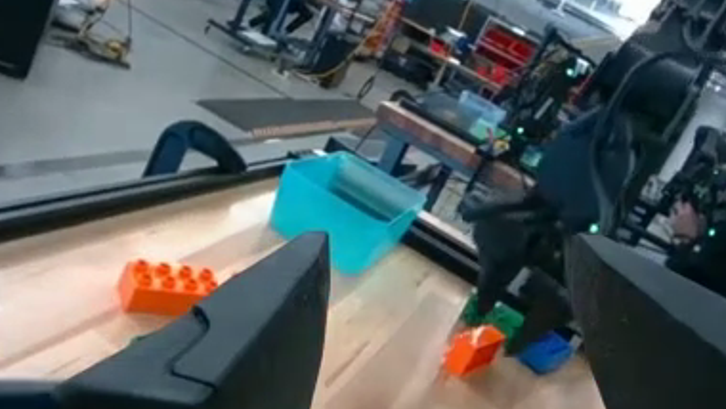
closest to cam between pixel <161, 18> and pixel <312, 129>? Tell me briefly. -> pixel <312, 129>
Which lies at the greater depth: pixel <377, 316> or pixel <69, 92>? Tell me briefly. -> Pixel <69, 92>, by depth.
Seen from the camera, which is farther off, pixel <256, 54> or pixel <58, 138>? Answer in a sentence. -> It's pixel <256, 54>.
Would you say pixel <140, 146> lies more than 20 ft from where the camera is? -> no
